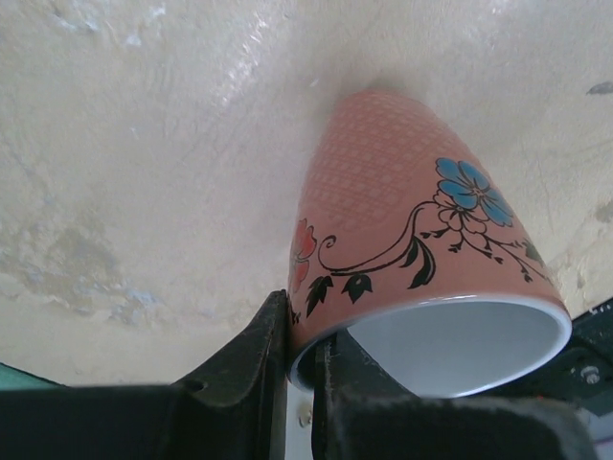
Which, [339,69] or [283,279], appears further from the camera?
[283,279]

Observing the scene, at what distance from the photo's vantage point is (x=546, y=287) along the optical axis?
98mm

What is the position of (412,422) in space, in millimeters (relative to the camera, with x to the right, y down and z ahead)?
(8, 15, 31)

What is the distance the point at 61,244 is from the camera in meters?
0.269

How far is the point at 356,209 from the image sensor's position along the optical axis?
0.378 ft

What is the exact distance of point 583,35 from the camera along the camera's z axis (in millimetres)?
176

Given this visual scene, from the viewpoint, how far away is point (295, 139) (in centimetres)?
21.5

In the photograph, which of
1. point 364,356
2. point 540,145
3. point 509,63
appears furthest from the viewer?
point 540,145

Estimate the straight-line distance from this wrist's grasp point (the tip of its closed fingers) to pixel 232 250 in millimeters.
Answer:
126

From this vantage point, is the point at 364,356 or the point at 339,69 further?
the point at 339,69

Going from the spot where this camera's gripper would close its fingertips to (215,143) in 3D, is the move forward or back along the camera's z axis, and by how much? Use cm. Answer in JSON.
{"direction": "forward", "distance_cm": 7.1}

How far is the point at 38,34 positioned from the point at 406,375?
21.7 centimetres

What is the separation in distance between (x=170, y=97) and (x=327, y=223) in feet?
0.424

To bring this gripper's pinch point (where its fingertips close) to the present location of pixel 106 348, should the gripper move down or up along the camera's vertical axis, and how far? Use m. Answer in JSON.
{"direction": "down", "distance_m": 0.069}

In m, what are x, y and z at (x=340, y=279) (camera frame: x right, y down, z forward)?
(0.009, 0.012, 0.103)

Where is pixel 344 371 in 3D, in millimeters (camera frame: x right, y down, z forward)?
(7, 27, 79)

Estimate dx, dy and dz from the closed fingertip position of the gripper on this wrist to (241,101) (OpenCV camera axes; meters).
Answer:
(-0.031, -0.089, 0.056)

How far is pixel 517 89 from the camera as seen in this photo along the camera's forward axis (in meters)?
0.192

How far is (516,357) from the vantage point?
5.11 inches

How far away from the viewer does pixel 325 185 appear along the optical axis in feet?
0.439

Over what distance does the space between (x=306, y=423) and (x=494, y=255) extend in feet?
0.234

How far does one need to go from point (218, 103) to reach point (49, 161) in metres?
0.105

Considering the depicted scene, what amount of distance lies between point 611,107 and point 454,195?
149 millimetres

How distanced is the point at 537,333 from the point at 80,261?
10.61 inches

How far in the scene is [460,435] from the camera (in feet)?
0.099

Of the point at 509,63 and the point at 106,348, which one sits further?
the point at 106,348

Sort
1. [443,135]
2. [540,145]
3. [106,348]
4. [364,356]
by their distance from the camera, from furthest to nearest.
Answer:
[106,348] → [540,145] → [443,135] → [364,356]
